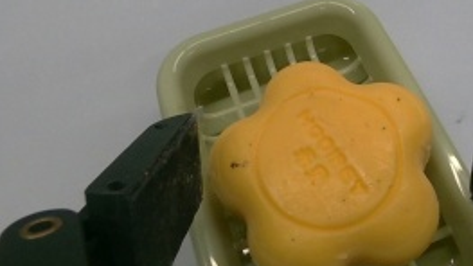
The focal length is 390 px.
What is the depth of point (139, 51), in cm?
17.8
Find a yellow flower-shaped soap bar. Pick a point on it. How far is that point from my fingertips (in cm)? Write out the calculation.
Where the fingertips would meet: at (328, 141), depth ≈ 11.4 cm
Yellow flower-shaped soap bar: at (317, 162), depth ≈ 9.3 cm
Ahead = object depth − fingertip depth = 9.3 − 11.4 = -2.1 cm
Right of the fingertips ≈ -0.4 cm
Down from the fingertips ≈ 0.4 cm
Straight-line distance = √(ahead² + right² + down²) = √((-2.1)² + (-0.4)² + 0.4²) = 2.2 cm
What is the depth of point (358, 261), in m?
0.091
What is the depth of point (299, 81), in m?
0.106
